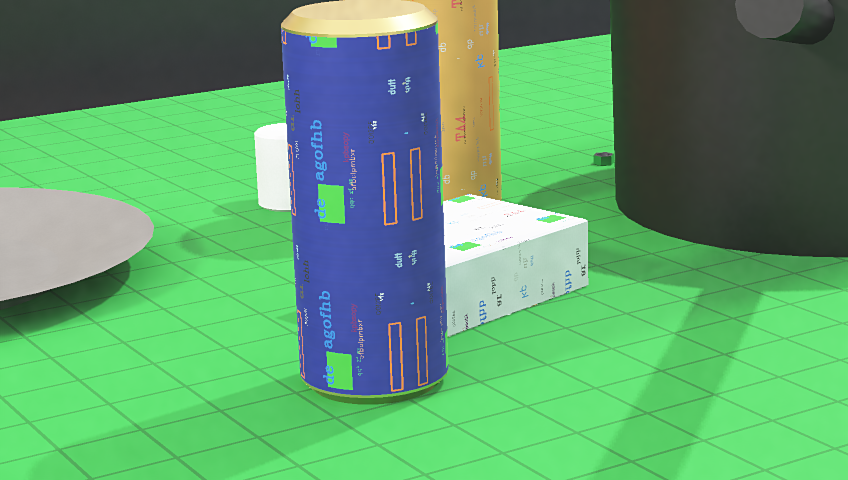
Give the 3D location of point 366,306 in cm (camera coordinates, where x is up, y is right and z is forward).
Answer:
(-2.3, -1.9, 60.6)

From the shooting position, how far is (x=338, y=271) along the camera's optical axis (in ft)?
1.985

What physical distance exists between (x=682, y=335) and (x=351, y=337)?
0.462 feet

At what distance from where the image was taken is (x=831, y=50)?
743 millimetres

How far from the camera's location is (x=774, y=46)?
2.457 feet

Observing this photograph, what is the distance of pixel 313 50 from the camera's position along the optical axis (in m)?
0.586

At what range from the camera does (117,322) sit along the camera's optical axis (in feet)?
2.349

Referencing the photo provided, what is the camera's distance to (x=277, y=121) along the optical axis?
3.512 ft

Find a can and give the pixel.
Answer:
(366, 198)

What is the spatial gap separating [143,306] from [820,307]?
273mm

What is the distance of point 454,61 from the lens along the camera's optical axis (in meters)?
0.806

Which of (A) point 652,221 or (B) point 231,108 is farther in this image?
(B) point 231,108

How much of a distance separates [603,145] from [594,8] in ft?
1.612

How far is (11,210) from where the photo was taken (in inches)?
33.25

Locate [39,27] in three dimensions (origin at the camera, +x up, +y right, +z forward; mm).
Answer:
(144, -261, 1214)

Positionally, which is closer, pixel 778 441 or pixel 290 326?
pixel 778 441

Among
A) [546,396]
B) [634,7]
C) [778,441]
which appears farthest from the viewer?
[634,7]

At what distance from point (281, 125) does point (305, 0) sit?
1.472 feet
